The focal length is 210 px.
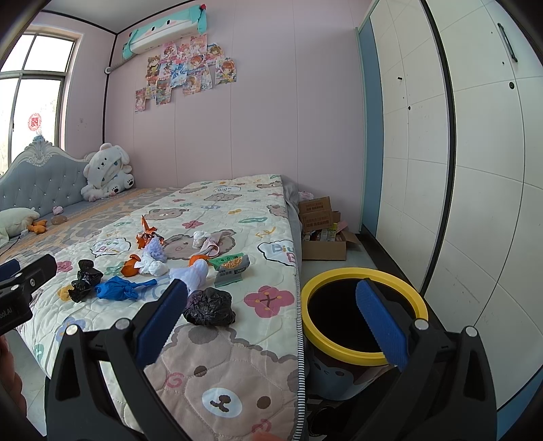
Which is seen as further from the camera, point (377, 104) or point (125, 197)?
point (125, 197)

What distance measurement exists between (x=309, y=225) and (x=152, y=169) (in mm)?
1721

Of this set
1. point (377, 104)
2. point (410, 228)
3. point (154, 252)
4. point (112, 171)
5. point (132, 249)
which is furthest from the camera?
point (112, 171)

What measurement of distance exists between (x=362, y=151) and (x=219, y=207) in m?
1.38

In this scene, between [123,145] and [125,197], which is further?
[123,145]

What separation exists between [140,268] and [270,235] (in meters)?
0.38

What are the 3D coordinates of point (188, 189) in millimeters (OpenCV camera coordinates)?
(-704, -259, 1631)

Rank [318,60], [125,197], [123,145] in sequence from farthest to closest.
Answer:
[123,145]
[125,197]
[318,60]

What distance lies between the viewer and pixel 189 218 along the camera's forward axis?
2.708 ft

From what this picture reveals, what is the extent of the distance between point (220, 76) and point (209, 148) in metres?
0.73

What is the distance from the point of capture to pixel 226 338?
0.25 meters

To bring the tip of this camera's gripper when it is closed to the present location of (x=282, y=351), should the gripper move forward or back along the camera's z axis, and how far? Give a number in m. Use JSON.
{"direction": "forward", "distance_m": 0.113}

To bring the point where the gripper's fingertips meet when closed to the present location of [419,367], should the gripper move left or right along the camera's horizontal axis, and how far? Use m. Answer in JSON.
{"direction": "right", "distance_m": 0.046}

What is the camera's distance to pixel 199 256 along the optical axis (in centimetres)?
44.0

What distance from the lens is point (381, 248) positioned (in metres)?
1.36

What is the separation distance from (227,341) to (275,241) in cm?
37.0

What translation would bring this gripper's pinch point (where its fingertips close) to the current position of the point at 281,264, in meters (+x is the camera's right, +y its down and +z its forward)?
(0.018, 0.065, 0.344)

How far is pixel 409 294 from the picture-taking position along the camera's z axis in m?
0.37

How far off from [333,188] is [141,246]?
1643 millimetres

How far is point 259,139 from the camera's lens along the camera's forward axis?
1.75m

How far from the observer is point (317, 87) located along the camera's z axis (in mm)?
1540

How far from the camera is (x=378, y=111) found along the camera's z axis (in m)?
1.28

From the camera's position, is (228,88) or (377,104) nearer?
(377,104)

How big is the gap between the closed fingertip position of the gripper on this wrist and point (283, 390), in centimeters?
17.1

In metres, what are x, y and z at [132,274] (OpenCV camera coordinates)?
(-0.330, 0.129, 0.399)

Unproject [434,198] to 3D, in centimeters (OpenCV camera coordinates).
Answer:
(73.6, -9.8, 73.8)

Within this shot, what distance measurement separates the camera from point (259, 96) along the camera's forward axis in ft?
5.32
